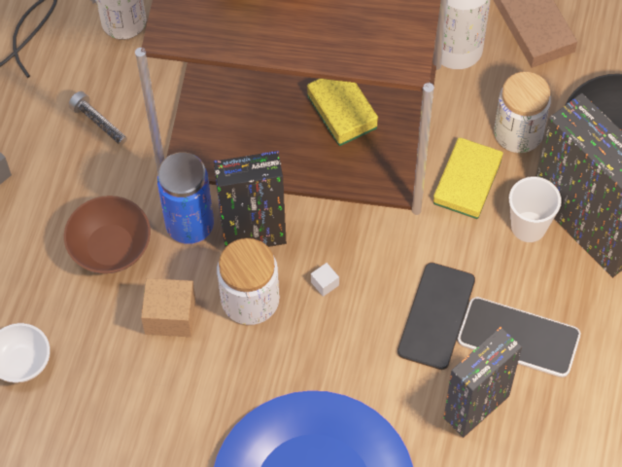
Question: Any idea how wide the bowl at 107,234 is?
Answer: 0.4 ft

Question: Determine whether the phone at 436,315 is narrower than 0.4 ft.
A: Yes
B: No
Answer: A

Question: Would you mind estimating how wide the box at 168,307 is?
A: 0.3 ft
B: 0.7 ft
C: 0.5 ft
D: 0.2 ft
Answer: D

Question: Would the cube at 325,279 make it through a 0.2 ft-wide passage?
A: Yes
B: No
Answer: A

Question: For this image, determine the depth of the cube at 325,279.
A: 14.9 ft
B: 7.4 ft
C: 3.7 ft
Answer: B

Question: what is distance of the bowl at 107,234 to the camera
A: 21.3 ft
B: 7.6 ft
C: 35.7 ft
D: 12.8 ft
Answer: B

